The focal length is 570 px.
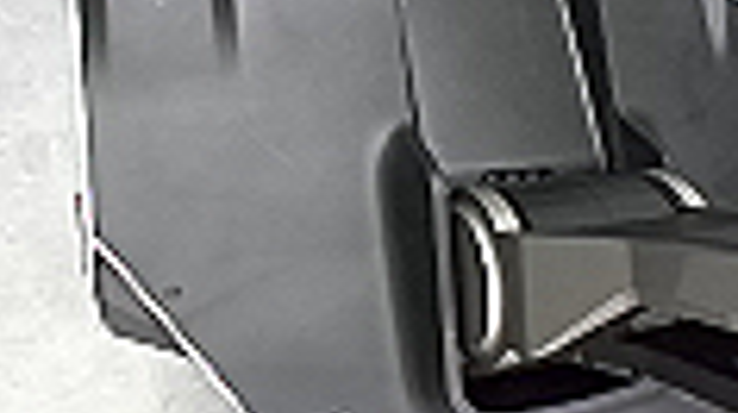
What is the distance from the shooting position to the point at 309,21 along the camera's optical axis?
1.383 ft

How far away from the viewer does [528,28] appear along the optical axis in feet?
1.679

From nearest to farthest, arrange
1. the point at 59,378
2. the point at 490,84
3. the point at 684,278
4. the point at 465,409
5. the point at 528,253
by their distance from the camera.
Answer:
the point at 684,278 < the point at 528,253 < the point at 465,409 < the point at 490,84 < the point at 59,378

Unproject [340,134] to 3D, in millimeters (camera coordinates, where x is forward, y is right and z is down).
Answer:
(417, -20, -53)

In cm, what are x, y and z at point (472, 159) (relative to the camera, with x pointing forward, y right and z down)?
(47.3, 8.8, -4.0)

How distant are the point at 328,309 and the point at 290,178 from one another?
96 millimetres

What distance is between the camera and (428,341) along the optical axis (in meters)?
0.404

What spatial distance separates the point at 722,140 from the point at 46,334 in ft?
2.418

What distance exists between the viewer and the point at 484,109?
48.4cm

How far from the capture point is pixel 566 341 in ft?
1.031

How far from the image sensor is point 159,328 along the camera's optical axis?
41.4 centimetres

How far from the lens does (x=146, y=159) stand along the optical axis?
0.391 metres

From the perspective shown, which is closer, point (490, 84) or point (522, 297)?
point (522, 297)

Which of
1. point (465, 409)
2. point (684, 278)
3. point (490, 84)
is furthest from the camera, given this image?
point (490, 84)

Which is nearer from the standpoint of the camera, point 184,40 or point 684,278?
point 684,278

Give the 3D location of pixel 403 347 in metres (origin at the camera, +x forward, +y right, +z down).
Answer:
(0.406, 0.025, 0.100)

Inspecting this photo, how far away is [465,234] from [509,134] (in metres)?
0.152

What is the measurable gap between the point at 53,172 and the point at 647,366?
627 mm

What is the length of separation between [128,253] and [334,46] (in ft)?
0.659

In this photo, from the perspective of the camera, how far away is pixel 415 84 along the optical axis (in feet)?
1.543

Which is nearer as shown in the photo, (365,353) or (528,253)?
(528,253)

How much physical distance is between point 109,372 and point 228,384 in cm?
37.3

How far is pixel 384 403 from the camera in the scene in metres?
0.400
